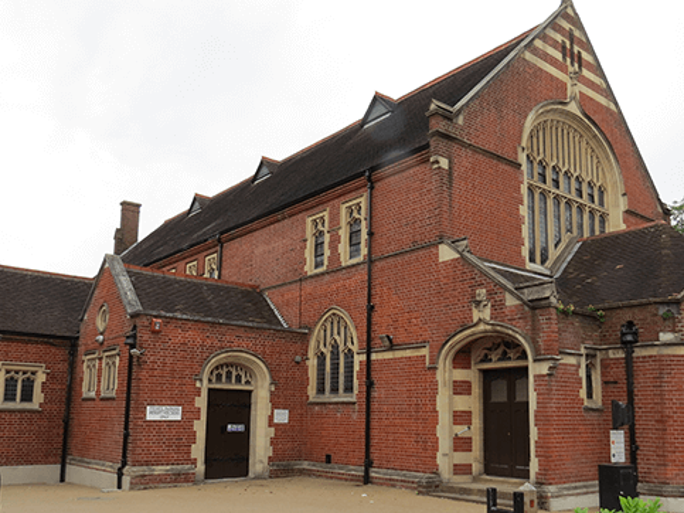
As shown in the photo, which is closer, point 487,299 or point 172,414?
point 487,299

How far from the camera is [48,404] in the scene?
69.9ft

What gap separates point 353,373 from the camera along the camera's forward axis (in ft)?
60.4

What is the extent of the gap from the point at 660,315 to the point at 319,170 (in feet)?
39.1

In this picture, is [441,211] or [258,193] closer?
[441,211]

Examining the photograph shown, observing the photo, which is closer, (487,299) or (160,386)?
(487,299)

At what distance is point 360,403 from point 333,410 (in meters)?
1.18

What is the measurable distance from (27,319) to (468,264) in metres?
14.2

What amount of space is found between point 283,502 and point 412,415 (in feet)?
11.9

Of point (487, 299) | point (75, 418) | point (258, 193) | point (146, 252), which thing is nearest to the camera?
point (487, 299)

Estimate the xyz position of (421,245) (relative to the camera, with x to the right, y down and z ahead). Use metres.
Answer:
(1.89, -0.25, 16.55)

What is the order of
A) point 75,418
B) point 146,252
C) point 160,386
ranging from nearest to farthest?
point 160,386 → point 75,418 → point 146,252

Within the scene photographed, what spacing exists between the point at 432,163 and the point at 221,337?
7158 millimetres

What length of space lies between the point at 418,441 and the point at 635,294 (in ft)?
18.8

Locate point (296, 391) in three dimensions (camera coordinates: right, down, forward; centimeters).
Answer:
(-128, 382, 1979)

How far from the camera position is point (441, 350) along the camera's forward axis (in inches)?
610

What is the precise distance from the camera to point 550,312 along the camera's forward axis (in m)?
13.4

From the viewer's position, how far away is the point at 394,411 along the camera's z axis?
651 inches

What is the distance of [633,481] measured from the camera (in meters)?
9.14

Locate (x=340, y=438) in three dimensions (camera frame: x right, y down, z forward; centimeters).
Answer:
(-3, 472, 1811)

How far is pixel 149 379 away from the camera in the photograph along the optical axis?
56.2ft

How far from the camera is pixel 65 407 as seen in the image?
70.3ft

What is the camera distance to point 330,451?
1837 centimetres
